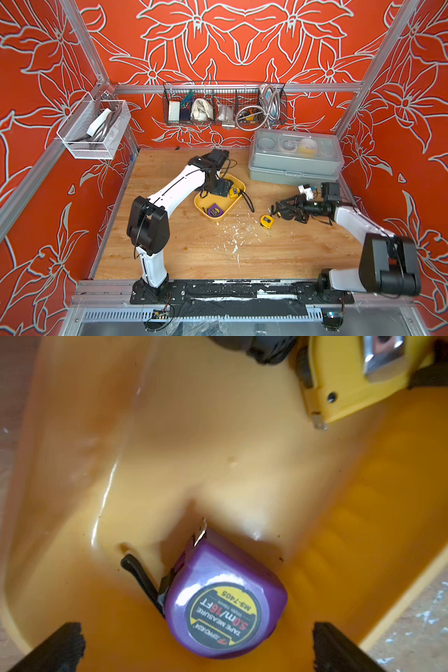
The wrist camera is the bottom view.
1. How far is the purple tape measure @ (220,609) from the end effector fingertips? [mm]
approximately 52 mm
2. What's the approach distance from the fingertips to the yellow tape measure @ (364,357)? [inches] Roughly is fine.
approximately 3 in
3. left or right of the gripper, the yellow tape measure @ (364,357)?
right
